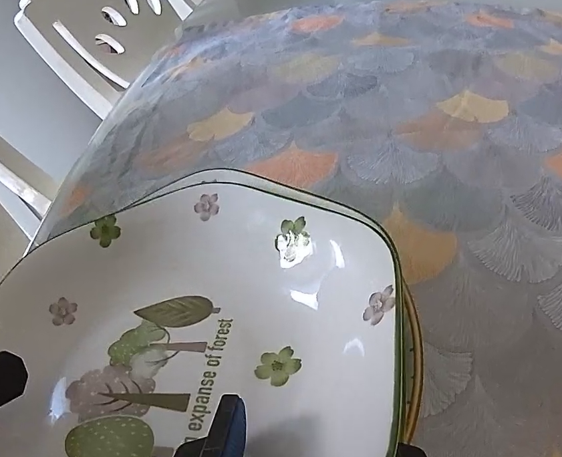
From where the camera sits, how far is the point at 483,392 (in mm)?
150

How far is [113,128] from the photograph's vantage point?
0.371m

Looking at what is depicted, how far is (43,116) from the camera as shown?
88.7 cm

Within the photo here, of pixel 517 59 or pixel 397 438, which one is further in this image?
pixel 517 59

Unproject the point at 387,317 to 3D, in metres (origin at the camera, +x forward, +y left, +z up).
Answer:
(0.125, -0.034, -0.028)

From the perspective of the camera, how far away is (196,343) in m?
0.158

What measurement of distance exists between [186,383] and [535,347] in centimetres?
15.3

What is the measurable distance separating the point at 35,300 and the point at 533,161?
0.980ft

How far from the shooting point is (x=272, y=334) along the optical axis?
151 mm

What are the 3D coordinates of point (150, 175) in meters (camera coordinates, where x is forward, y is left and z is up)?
(0.298, 0.097, 0.042)

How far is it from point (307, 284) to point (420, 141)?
0.502 feet

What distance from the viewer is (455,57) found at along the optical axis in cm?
32.9

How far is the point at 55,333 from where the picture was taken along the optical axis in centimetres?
17.0

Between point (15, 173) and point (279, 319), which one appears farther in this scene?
point (15, 173)

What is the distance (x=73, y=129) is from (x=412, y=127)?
92.7 centimetres

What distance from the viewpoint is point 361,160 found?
257 mm

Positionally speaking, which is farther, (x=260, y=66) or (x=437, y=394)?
(x=260, y=66)
